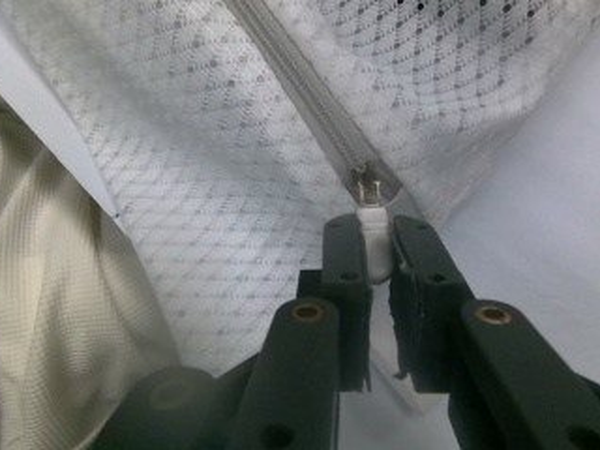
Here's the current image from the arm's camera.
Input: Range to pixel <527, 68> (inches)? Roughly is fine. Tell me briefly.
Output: Around 4 in.
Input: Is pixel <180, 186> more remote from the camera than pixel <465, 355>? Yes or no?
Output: Yes
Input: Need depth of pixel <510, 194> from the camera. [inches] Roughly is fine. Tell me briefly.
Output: Roughly 6 in.
